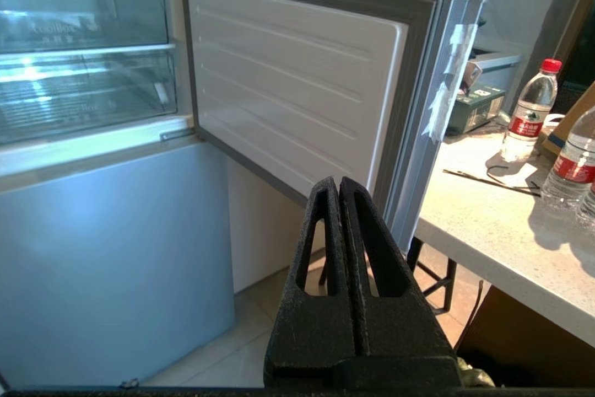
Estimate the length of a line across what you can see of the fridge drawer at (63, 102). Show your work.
True span ≈ 15.2 cm
Endpoints: (56, 55), (68, 132)
Span in the image = √((68 - 56)² + (132 - 55)²) = 78 px
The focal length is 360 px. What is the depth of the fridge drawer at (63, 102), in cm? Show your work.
Distance from the camera = focal length · true span / span in the image = 360 · 15.2 / 78 = 70.2 cm
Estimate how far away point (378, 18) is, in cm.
41.2
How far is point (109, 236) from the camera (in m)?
0.82
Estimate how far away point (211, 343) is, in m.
1.31
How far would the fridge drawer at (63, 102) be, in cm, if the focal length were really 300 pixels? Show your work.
Distance from the camera = focal length · true span / span in the image = 300 · 15.2 / 78 = 58.5 cm
